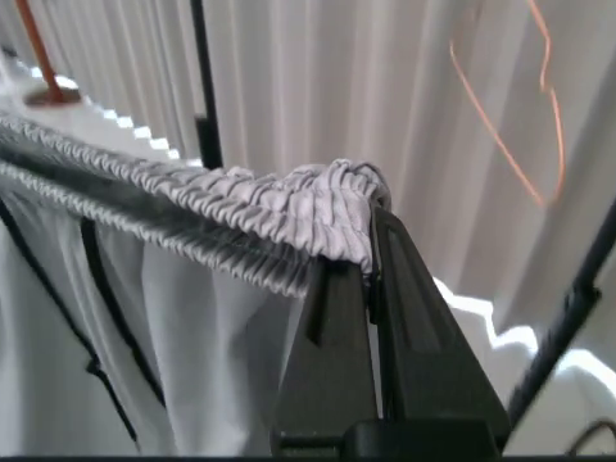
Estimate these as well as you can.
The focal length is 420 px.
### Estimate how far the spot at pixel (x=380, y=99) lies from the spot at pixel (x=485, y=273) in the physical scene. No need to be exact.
65 cm

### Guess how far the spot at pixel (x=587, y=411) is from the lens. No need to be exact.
111 cm

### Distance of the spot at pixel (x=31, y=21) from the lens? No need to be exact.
275 cm

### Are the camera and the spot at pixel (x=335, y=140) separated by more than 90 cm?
yes

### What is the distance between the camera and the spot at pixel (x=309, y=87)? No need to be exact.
143 cm

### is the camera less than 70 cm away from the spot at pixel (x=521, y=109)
no

